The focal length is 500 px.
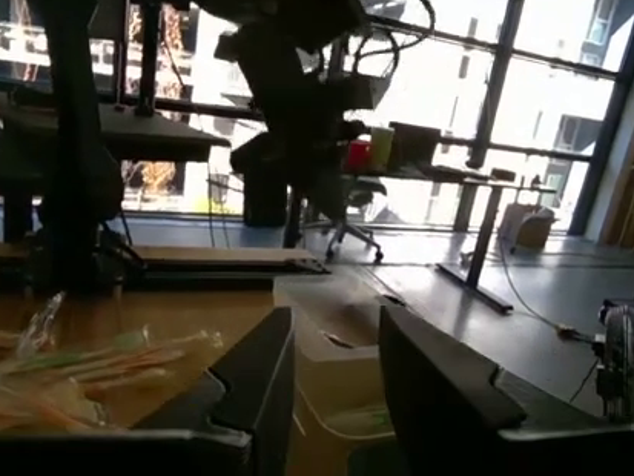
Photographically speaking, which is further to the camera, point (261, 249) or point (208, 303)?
point (261, 249)

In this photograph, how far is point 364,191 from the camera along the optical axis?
3.73 m

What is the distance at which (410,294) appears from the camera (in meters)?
3.18

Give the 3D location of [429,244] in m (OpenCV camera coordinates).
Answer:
(0.921, 0.057, 4.160)

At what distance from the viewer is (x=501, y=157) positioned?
15.443ft

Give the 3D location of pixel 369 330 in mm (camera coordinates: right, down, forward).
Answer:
(66, 119, 641)

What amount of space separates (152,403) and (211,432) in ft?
1.46

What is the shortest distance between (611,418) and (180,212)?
2.99 m

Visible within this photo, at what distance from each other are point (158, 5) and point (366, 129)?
1.09 meters

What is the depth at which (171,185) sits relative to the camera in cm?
365.3

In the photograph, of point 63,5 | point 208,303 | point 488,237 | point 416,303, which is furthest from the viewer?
point 488,237

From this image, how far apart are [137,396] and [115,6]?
0.87 m

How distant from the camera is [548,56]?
14.779 ft

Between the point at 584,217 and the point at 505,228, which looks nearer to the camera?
the point at 505,228

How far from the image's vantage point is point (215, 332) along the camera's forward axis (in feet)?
1.89

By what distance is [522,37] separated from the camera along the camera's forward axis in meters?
4.35

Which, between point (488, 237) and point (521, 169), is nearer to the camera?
point (488, 237)

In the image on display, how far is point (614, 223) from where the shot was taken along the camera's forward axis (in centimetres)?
509.6

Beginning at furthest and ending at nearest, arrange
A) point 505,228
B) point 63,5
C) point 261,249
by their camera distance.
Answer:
point 505,228 > point 261,249 > point 63,5

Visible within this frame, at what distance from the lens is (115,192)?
64.2 centimetres

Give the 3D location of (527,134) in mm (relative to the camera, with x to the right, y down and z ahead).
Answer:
(1968, -972, 4741)

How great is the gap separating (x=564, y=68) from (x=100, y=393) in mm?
5131

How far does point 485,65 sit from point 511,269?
5.798 feet
